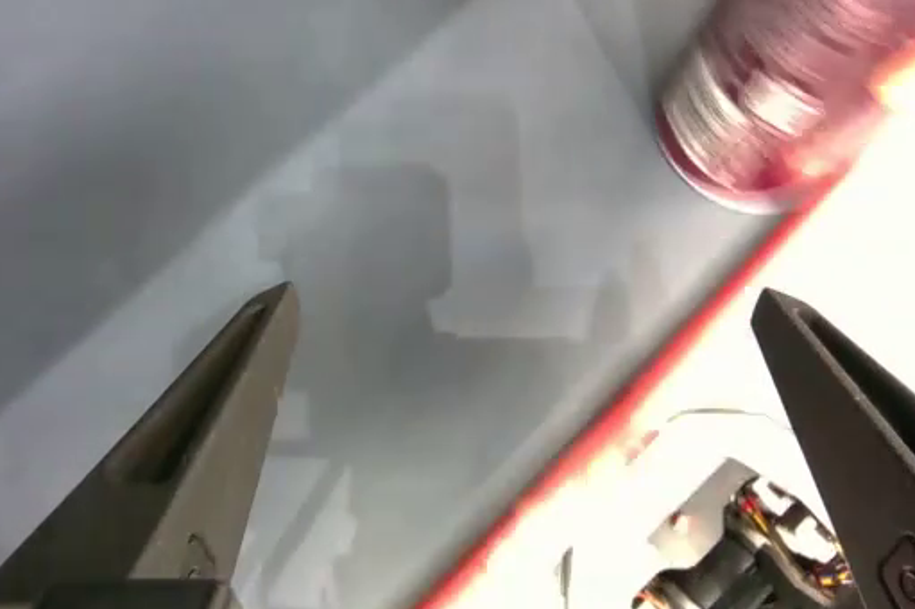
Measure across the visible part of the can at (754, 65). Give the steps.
Actual size ≈ 5.1 cm
Edge pixels: (699, 34), (851, 119)
Size in pixels = √((851 - 699)² + (119 - 34)²) = 174 px
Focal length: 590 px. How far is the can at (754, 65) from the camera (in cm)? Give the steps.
Distance = focal length · actual size / size in pixels = 590 · 5.1 / 174 = 17.3 cm
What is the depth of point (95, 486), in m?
0.076
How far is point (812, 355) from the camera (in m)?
0.104
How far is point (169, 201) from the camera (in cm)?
21.2
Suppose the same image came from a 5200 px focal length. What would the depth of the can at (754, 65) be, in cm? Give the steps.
Distance = focal length · actual size / size in pixels = 5200 · 5.1 / 174 = 152.4 cm
